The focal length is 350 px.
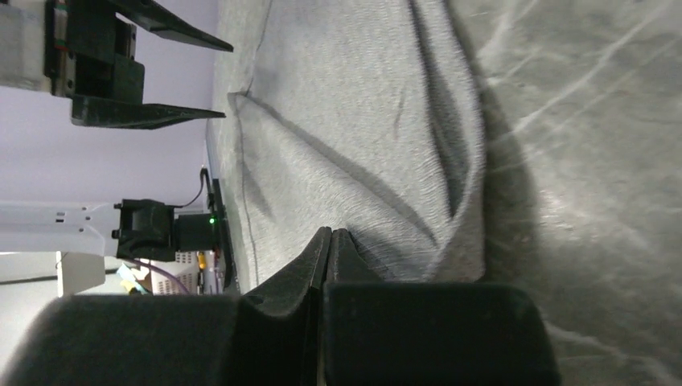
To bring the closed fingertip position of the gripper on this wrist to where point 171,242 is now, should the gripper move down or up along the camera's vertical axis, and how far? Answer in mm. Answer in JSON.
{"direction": "down", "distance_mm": 60}

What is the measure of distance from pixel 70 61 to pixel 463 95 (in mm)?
273

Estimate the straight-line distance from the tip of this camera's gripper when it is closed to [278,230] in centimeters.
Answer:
12.5

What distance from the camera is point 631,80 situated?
0.067 m

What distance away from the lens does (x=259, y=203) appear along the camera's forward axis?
312 mm

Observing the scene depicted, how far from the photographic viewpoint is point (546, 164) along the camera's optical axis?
83 mm

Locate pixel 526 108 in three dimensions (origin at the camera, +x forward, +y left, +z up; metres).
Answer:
(0.087, -0.045, 0.021)

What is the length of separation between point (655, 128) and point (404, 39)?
0.086 m

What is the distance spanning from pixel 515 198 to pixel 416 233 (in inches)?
1.49

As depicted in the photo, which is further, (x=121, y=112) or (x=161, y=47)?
(x=161, y=47)

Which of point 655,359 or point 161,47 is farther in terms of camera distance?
point 161,47

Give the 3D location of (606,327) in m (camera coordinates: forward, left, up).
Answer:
(0.072, -0.054, -0.029)

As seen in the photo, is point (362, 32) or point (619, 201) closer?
point (619, 201)

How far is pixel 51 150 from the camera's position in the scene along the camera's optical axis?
695mm

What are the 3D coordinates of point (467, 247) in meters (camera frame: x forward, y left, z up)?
(0.096, -0.033, -0.015)

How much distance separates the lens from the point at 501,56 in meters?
0.094

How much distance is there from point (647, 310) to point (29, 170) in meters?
0.956

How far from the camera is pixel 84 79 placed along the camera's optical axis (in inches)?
10.42

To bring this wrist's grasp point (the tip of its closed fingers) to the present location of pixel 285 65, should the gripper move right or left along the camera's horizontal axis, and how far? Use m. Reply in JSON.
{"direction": "left", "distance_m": 0.041}

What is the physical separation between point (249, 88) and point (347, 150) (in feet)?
0.797

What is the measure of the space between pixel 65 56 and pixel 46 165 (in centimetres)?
63.8

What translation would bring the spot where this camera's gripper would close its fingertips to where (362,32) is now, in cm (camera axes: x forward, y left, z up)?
(0.9, -1.3, 9.1)

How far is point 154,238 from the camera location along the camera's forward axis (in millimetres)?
505

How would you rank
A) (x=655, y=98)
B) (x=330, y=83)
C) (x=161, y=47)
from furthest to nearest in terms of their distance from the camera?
(x=161, y=47), (x=330, y=83), (x=655, y=98)

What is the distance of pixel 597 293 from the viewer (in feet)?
0.241

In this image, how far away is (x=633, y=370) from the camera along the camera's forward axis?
68 millimetres

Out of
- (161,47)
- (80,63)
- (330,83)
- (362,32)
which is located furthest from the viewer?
(161,47)
